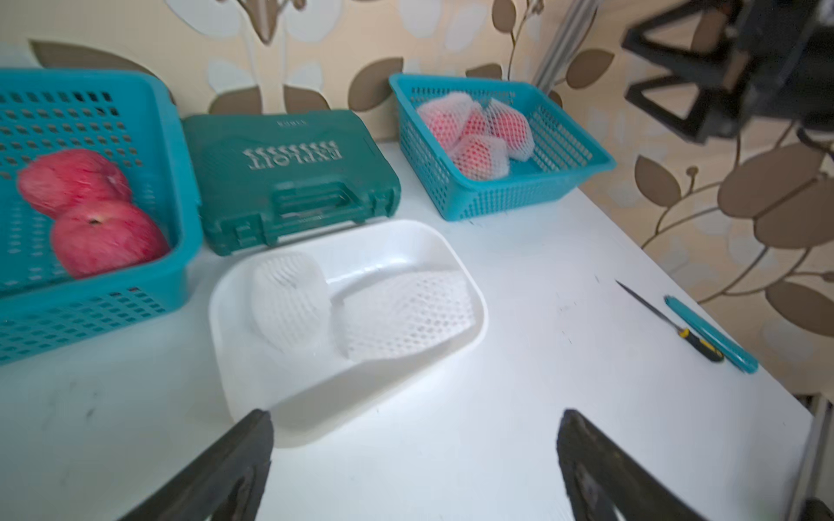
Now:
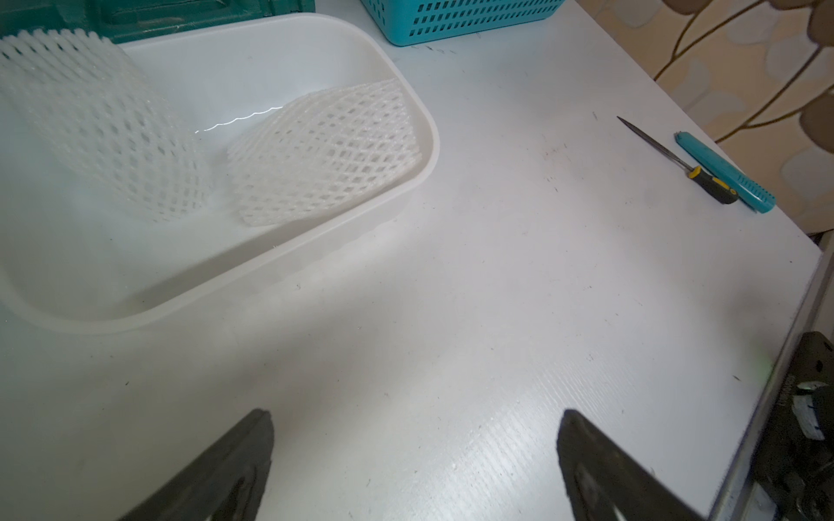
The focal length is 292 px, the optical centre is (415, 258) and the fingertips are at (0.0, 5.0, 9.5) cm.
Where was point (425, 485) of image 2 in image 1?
out of view
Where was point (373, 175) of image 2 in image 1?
[441, 332]
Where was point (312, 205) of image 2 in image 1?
[397, 349]
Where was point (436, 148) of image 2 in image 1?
[486, 318]
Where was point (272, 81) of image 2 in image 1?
[371, 254]
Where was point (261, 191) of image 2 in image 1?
[363, 338]
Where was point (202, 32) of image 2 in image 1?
[341, 234]
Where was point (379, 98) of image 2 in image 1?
[450, 284]
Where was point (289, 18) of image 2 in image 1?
[392, 222]
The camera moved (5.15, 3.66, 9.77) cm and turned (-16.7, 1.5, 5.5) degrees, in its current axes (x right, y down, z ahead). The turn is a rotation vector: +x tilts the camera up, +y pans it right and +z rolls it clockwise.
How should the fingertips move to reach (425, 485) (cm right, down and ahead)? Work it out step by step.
Match in image 1: out of view, so can't triangulate
Depth by eye ≈ 19.1 cm
Right of the camera ≈ 0.7 cm
Down from the camera ≈ 13.9 cm
Offset = (right, down, depth) - fingertips = (0.7, 13.9, 19.1) - (0.0, 5.0, 9.5) = (0.7, 8.9, 9.6) cm
Between the fingers? no
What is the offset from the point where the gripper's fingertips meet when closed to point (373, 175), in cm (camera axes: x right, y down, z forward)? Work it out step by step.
Match in image 1: (441, 332)
Lens distortion: small, but non-square pixels can throw off triangulation
Depth by eye ≈ 20.8 cm
Right of the camera ≈ -3.0 cm
Down from the camera ≈ -5.5 cm
Offset = (right, down, depth) - fingertips = (-3.0, -5.5, 20.8) - (0.0, 5.0, 9.5) = (-3.0, -10.5, 11.3) cm
Between the fingers? no
